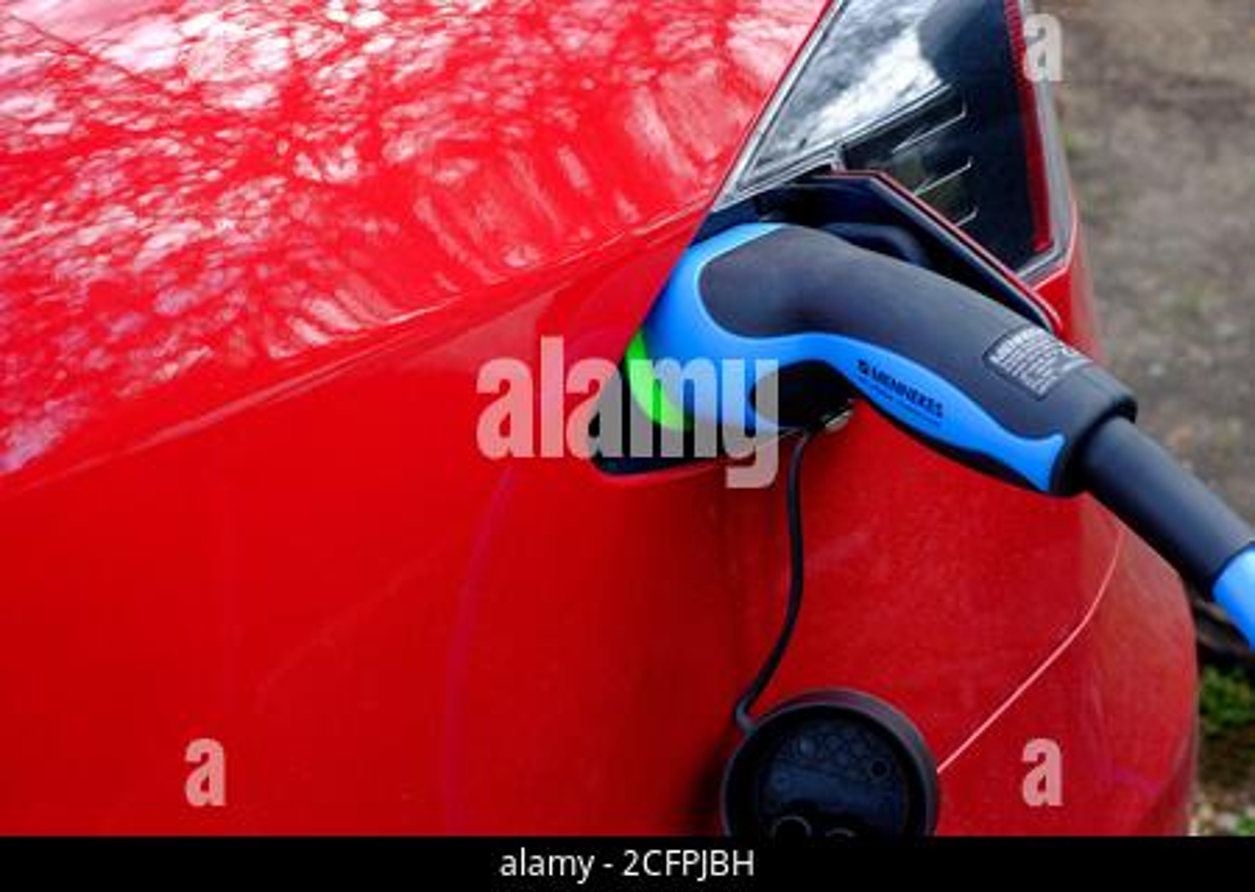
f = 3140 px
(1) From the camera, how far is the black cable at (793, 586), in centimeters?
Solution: roughly 115.1 cm
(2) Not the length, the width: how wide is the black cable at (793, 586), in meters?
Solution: roughly 0.004 m
